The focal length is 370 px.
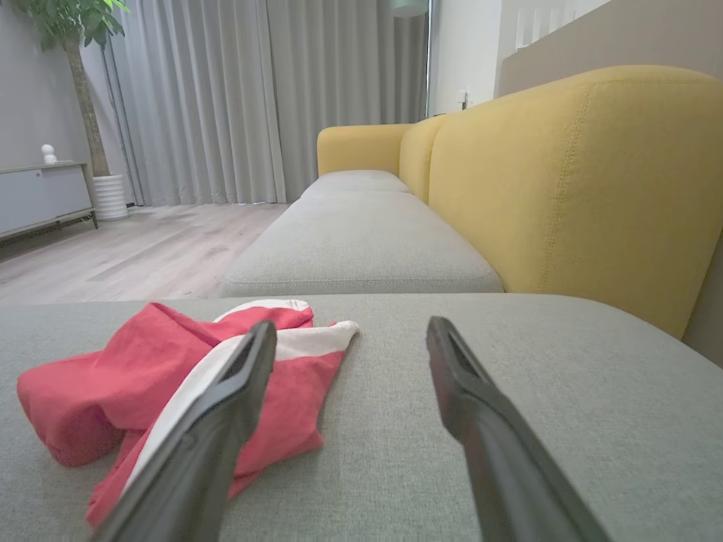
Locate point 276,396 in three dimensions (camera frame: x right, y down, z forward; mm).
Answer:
(-51, 75, 215)

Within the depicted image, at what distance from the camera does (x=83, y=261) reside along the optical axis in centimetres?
198.9

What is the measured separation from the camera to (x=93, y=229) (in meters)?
2.797

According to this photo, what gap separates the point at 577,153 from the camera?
598 millimetres

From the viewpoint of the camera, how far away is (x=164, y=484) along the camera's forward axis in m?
0.057

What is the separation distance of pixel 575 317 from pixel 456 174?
849 millimetres

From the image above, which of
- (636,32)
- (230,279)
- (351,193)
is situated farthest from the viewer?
(351,193)

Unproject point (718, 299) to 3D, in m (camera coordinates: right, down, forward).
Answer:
(0.611, 0.049, 0.636)

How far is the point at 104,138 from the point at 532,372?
4239 mm

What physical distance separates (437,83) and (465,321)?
3.143 meters

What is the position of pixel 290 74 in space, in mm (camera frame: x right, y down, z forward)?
(-661, -1817, 3532)

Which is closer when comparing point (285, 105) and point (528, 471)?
point (528, 471)

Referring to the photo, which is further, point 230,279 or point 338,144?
point 338,144

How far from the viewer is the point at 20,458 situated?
22.7 cm

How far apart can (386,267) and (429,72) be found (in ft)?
10.873

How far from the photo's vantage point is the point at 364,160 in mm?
2878

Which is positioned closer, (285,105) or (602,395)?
(602,395)

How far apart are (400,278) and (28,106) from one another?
132.88 inches

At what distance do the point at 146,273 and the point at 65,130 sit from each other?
2.114m

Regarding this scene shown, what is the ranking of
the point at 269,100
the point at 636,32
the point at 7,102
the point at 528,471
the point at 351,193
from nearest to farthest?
1. the point at 528,471
2. the point at 636,32
3. the point at 351,193
4. the point at 7,102
5. the point at 269,100

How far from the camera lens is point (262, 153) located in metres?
3.708

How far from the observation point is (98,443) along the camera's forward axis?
0.216m

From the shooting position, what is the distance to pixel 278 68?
3515mm
